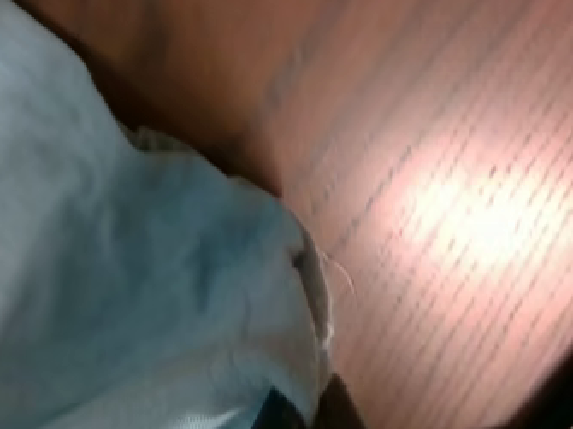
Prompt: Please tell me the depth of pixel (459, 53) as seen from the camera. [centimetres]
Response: 17.7 centimetres

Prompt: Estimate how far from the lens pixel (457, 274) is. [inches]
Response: 8.5 inches

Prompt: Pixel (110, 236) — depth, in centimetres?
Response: 19.4 centimetres

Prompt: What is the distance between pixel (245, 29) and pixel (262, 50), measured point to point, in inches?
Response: 0.3 inches

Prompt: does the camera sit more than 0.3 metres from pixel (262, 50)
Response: No

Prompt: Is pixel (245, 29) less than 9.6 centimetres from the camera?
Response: No

